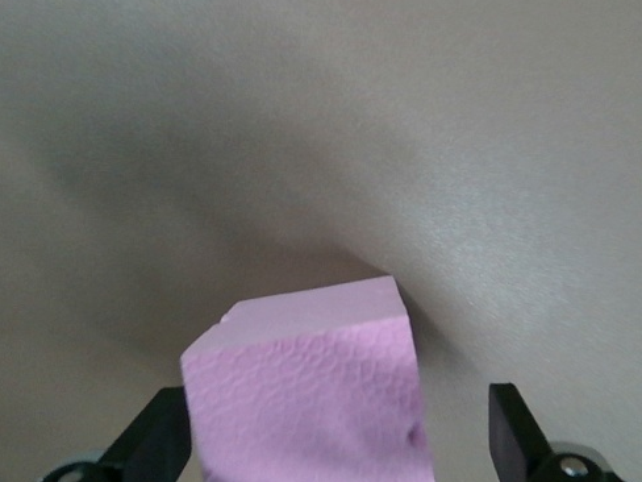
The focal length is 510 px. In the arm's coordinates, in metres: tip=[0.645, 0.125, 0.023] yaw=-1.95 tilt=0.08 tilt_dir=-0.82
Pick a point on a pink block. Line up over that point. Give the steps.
Pink block: pixel (312, 414)
Spot straight below the gripper: (340, 391)
Offset right in the picture ≈ -0.006 m
Offset up in the picture ≈ 0.009 m (as if seen from straight overhead; perspective puts the point's pixel below the landing spot)
Picture right, in the arm's axes = (cos(yaw), sin(yaw)) = (cos(-1.95), sin(-1.95)) = (-0.370, -0.929)
Picture up, in the arm's axes = (-sin(yaw), cos(yaw)) = (0.929, -0.370)
Move = offset right × picture right + offset up × picture up = -0.006 × (-0.370, -0.929) + 0.009 × (0.929, -0.370) = (0.011, 0.002) m
New position = tip + move = (0.645, 0.125) + (0.011, 0.002) = (0.656, 0.127) m
Distance to move = √(0.011² + 0.002²) = 0.011 m
Already lined up (within 0.02 m)? 0.011 < 0.02, so yes
